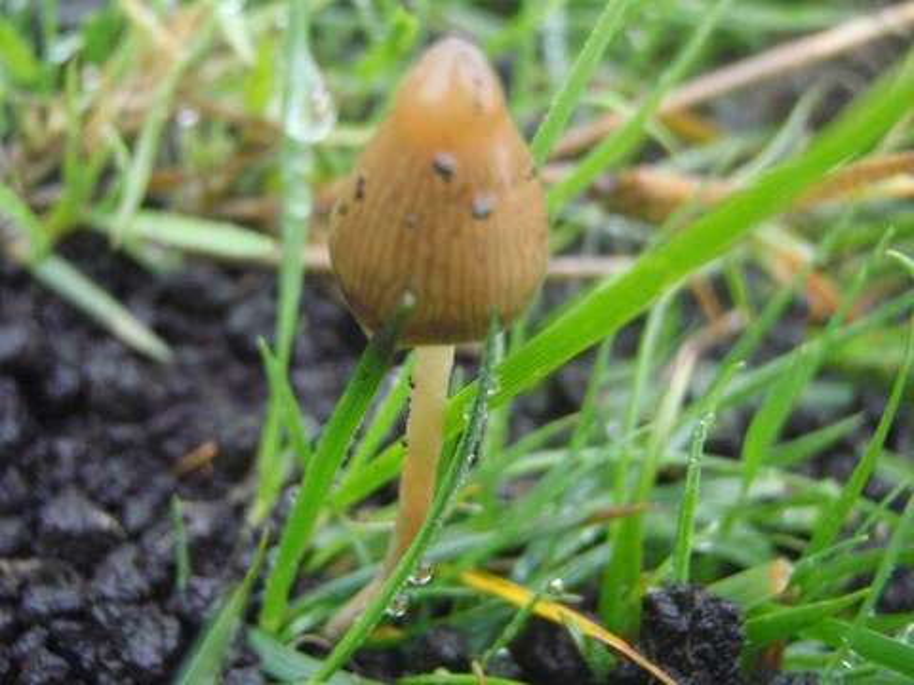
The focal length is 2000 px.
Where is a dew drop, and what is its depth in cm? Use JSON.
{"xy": [309, 103], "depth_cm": 15.9}
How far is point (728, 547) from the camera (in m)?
0.14
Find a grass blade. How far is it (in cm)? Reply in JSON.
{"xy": [326, 469], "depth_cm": 12.1}
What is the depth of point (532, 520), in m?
0.14
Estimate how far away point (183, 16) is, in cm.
17.1
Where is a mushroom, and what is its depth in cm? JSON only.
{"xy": [437, 244], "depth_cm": 10.7}
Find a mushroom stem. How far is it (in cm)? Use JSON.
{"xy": [414, 467], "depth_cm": 12.2}
